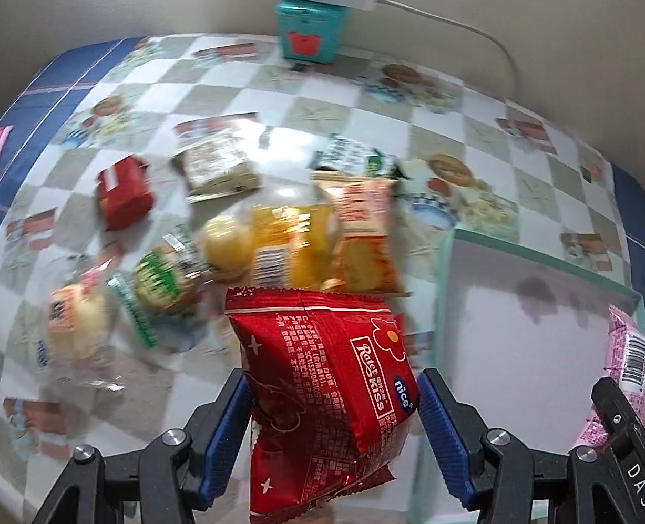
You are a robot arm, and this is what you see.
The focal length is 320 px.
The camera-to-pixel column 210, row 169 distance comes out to 26.1cm.
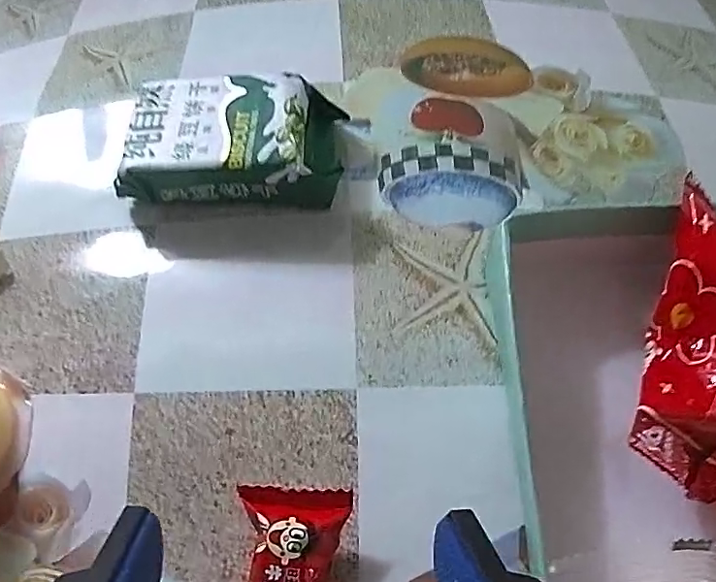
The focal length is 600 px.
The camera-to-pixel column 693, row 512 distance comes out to 14.8cm.
